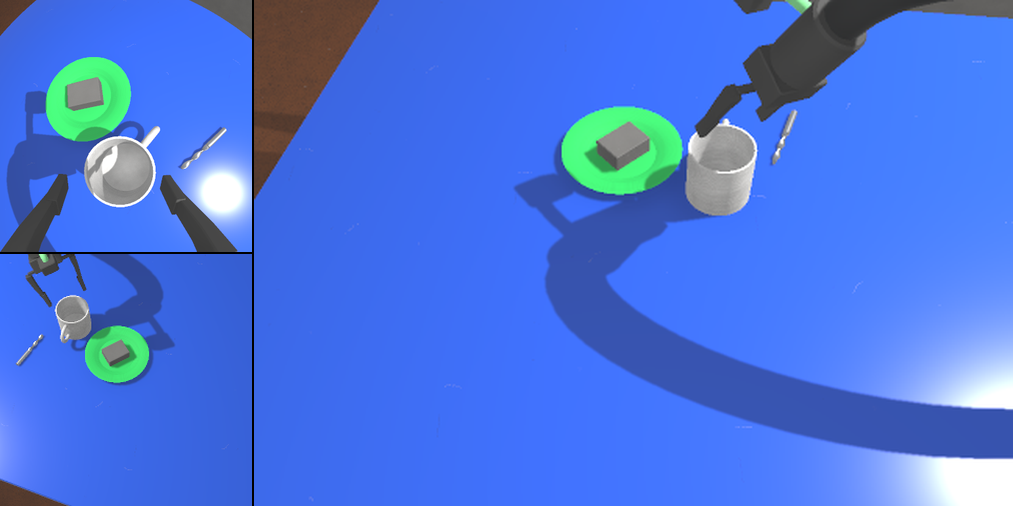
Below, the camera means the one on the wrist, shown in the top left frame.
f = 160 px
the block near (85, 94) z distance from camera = 27 cm.
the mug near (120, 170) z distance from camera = 27 cm.
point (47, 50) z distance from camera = 34 cm.
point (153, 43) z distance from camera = 31 cm.
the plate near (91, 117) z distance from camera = 29 cm.
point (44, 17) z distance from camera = 38 cm.
